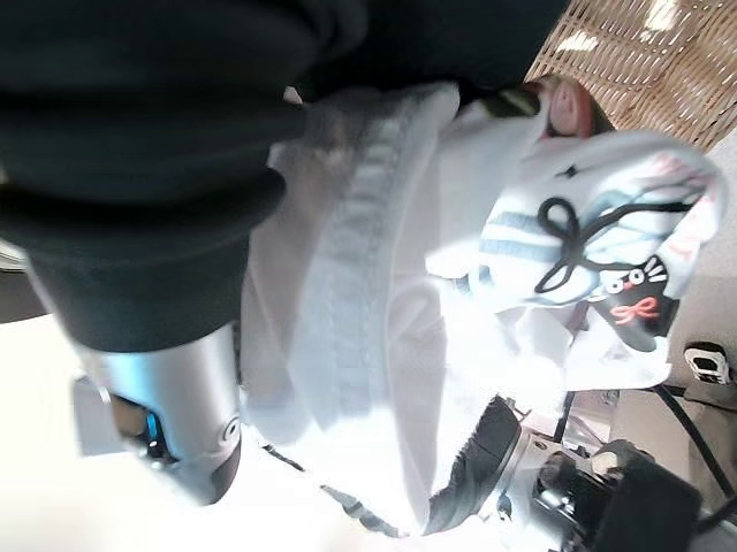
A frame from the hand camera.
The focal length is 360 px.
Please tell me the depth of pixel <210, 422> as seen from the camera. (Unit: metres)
0.092 m.
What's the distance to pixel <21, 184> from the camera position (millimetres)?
54 mm.
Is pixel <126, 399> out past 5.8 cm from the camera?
Yes.
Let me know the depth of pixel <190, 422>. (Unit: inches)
3.5 in.
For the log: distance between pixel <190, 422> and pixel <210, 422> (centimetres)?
0.5 cm.
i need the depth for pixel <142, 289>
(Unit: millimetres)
67 mm.
